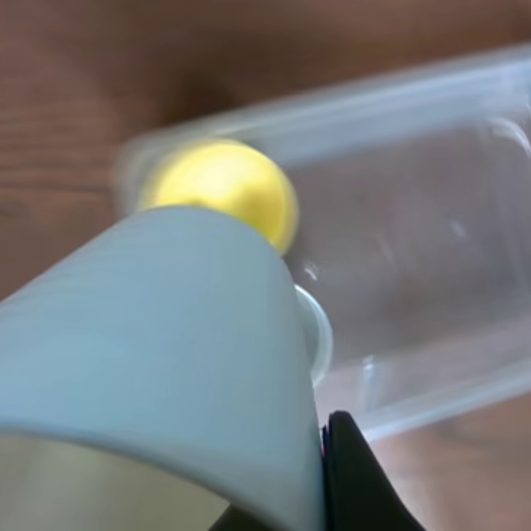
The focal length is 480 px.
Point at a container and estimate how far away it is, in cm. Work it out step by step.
Location: (490, 257)
Opposite edges: (372, 80), (455, 413)
Size in pixels = sqrt((455 - 372)^2 + (413 - 80)^2) = 343 px
Real size: about 26.6 cm
Depth = focal length * real size / size in pixels = 480 * 26.6 / 343 = 37.2 cm
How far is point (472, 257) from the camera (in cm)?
37.5
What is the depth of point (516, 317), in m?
0.381
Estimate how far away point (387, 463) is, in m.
0.367
